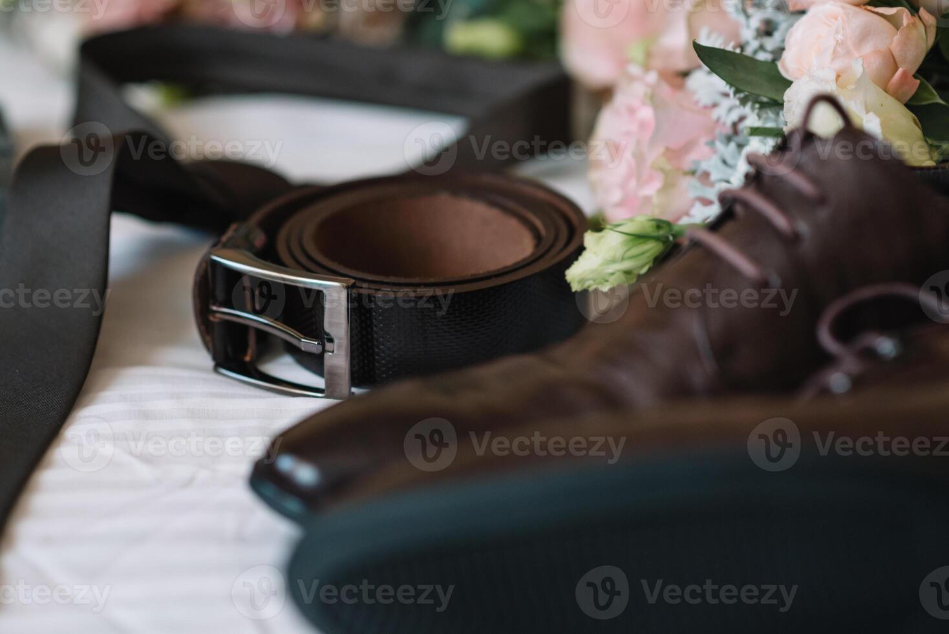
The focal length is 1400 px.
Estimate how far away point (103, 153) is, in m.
0.55
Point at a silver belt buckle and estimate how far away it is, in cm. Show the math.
Location: (284, 331)
Opposite edges: (214, 250), (350, 388)
Size in the image = √((350 − 214)² + (388 − 250)²) = 194 px
True size ≈ 6.7 cm
Depth = focal length × true size / size in the image = 1400 × 6.7 / 194 = 48.4 cm
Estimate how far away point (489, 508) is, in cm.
35.3
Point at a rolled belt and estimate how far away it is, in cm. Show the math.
Location: (390, 279)
Opposite edges: (196, 308), (578, 251)
Size in the image = √((578 − 196)² + (308 − 251)²) = 386 px
True size ≈ 13.9 cm
Depth = focal length × true size / size in the image = 1400 × 13.9 / 386 = 50.4 cm
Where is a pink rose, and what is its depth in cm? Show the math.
Location: (648, 148)
Opposite edges: (629, 217), (663, 79)
Size in the image = √((663 − 629)² + (217 − 79)²) = 142 px
True size ≈ 5.3 cm
Depth = focal length × true size / size in the image = 1400 × 5.3 / 142 = 52.3 cm
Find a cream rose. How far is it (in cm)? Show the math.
Location: (858, 109)
Opposite edges: (792, 85), (928, 143)
Size in the image = √((928 − 792)² + (143 − 85)²) = 148 px
True size ≈ 4.9 cm
Depth = focal length × true size / size in the image = 1400 × 4.9 / 148 = 46.4 cm
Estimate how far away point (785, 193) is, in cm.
42.1
